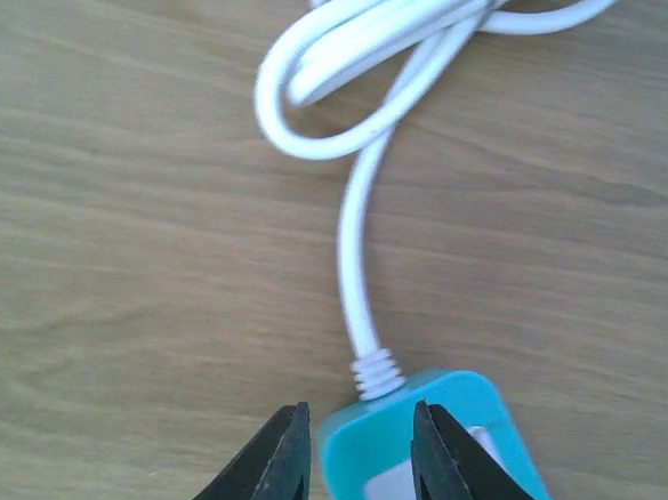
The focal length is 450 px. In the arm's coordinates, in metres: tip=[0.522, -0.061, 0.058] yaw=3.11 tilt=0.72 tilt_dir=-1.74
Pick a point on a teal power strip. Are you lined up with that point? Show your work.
Teal power strip: pixel (364, 438)
Spot straight below the gripper: (354, 423)
Error right in the image ≈ 0.003 m
Error up in the image ≈ -0.003 m
Image right, in the arm's axes = (cos(yaw), sin(yaw)) = (cos(3.11), sin(3.11)) = (-1.000, 0.032)
Image up, in the arm's axes = (-sin(yaw), cos(yaw)) = (-0.032, -1.000)
Move = error right · image right + error up · image up = 0.003 · (-1.000, 0.032) + (-0.003) · (-0.032, -1.000) = (-0.003, 0.003) m
New position = tip + move = (0.522, -0.061) + (-0.003, 0.003) = (0.519, -0.058) m
Distance to move = √((-0.003)² + 0.003²) = 0.004 m
Lined up (within 0.02 m)? 0.004 < 0.02, so yes
